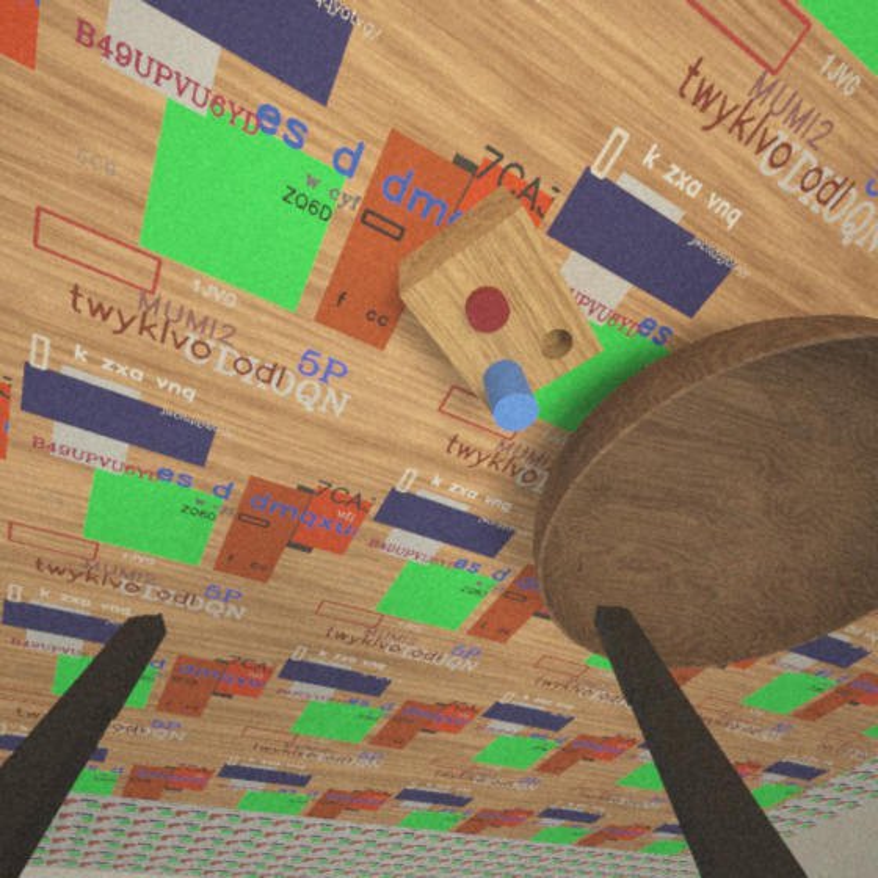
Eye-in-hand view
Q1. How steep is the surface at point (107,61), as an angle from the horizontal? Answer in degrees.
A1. 0 deg

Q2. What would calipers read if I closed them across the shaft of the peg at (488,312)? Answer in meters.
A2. 0.017 m

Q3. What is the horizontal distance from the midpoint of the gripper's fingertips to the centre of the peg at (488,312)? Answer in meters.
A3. 0.049 m

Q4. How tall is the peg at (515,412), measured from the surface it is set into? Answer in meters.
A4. 0.028 m

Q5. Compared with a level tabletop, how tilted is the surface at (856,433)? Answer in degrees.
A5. 41 deg

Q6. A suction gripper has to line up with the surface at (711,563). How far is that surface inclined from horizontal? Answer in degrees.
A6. 42 deg

